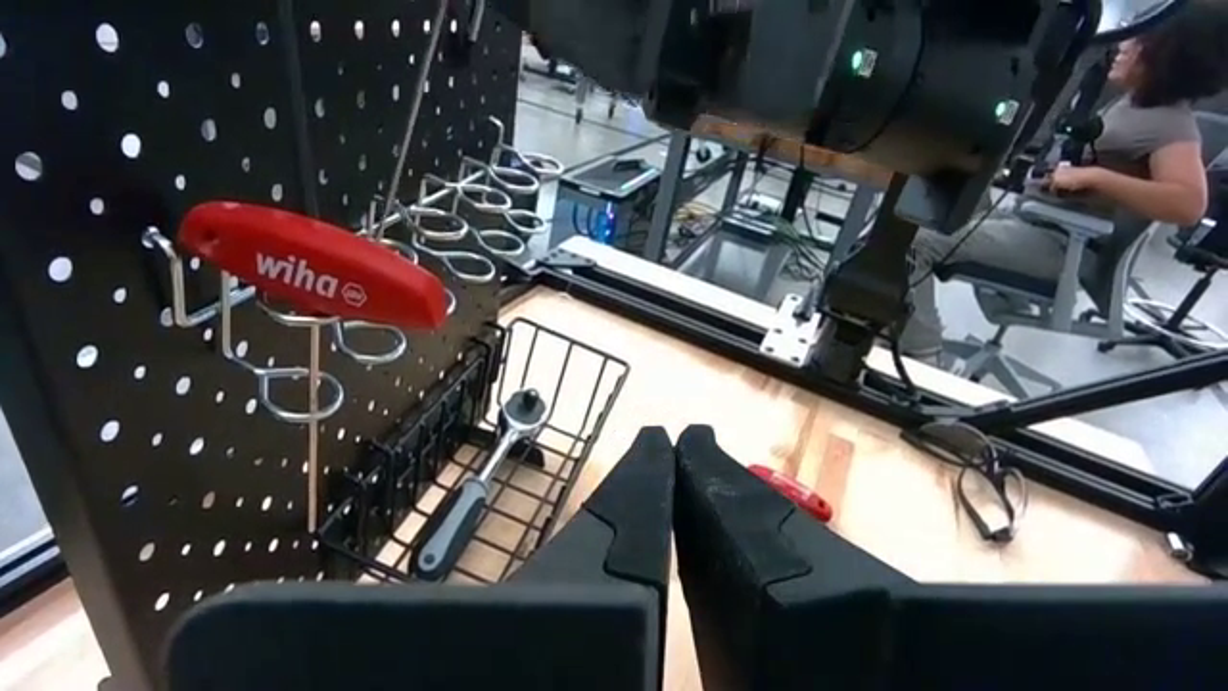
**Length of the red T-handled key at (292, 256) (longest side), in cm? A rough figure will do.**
7

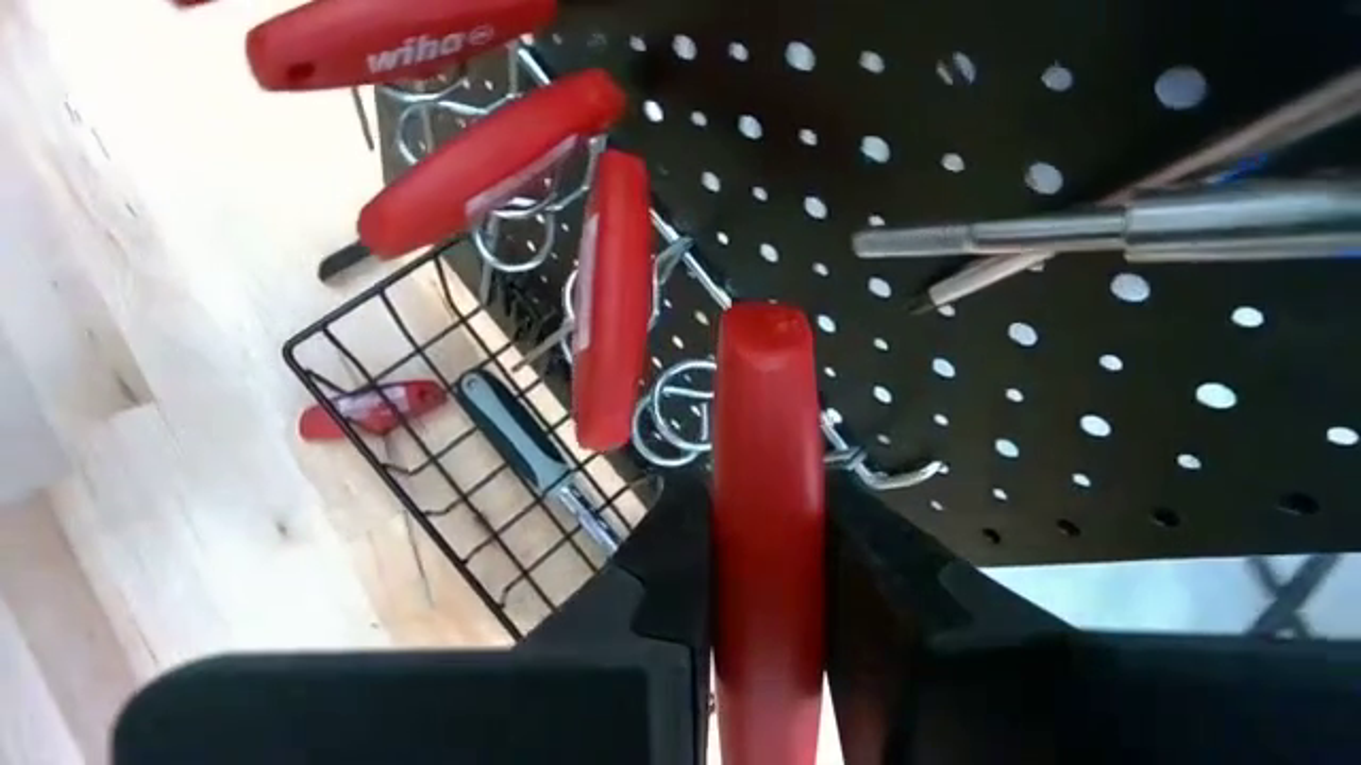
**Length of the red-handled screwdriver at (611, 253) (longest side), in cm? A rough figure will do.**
7

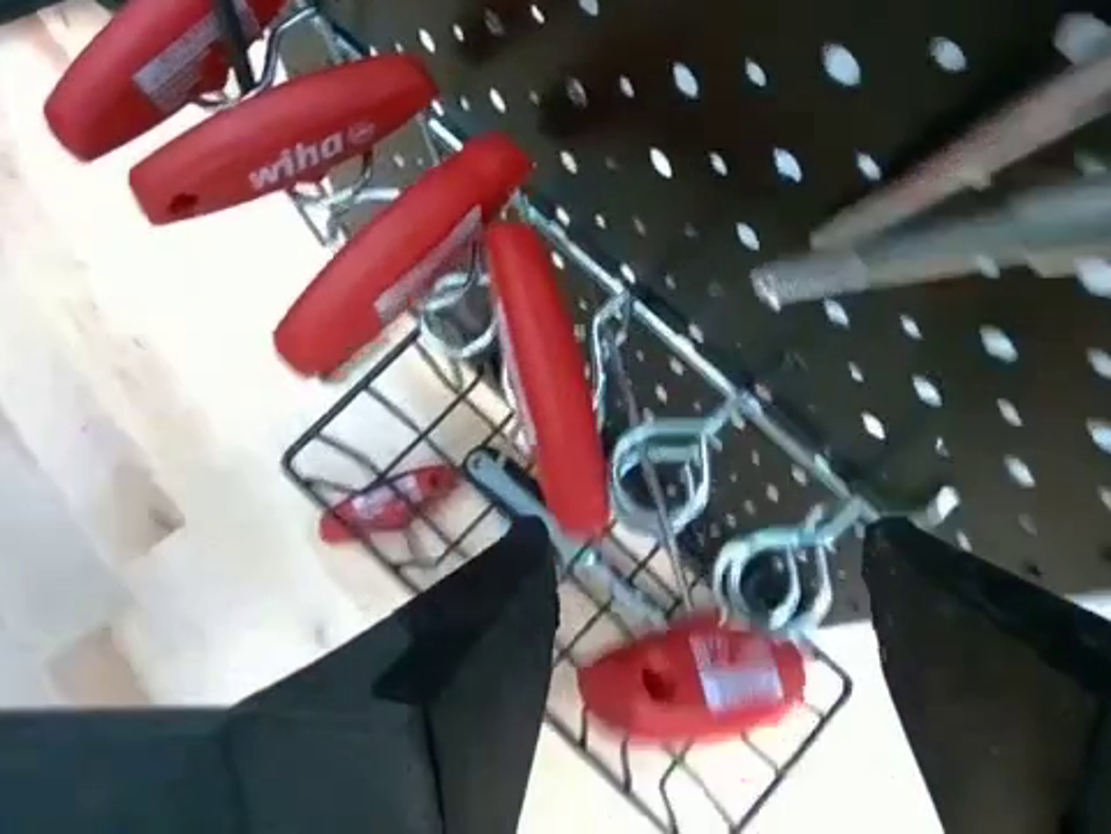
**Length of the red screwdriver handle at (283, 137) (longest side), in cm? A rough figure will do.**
7

